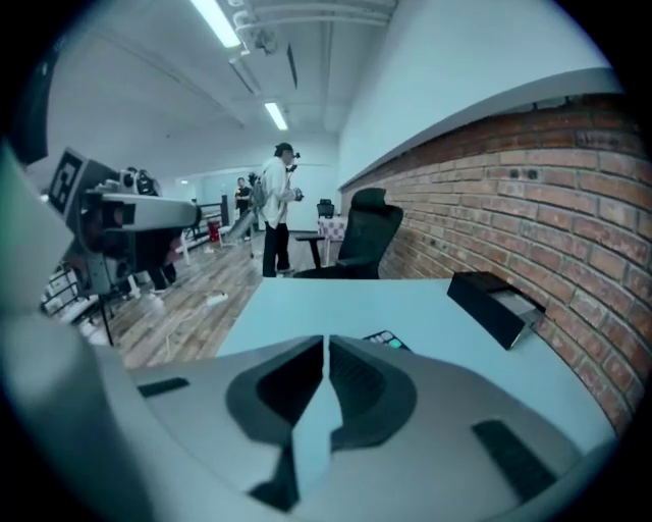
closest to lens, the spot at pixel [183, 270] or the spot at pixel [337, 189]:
the spot at pixel [183, 270]
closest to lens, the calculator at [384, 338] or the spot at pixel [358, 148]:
the calculator at [384, 338]
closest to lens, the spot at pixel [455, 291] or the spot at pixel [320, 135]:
the spot at pixel [455, 291]
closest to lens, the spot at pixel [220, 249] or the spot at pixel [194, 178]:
the spot at pixel [220, 249]
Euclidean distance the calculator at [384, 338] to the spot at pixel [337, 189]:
4.26 m
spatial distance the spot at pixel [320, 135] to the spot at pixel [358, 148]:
2.72 m
